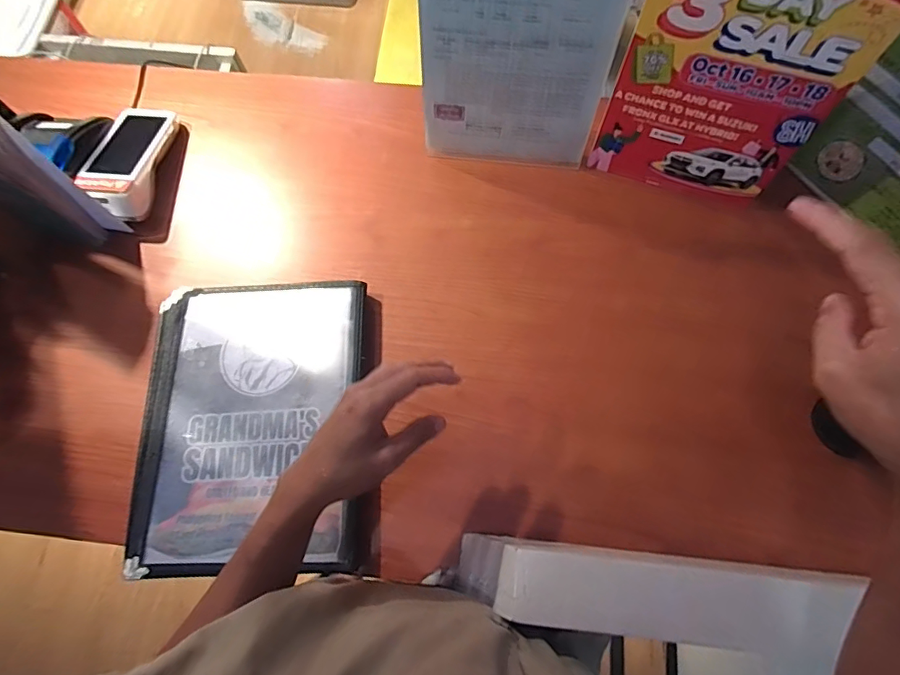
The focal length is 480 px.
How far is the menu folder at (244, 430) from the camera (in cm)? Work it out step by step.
Edge pixels: (210, 288), (210, 577)
True size ≈ 32.1 cm
Size in pixels = 577 − 288 = 289 px
Distance = focal length × true size ÷ size in pixels = 480 × 32.1 ÷ 289 = 53.3 cm
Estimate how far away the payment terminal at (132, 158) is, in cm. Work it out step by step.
Edge pixels: (163, 110), (124, 221)
True size ≈ 15.5 cm
Size in pixels = √((163 − 124)² + (221 − 110)²) = 118 px
Distance = focal length × true size ÷ size in pixels = 480 × 15.5 ÷ 118 = 63.1 cm
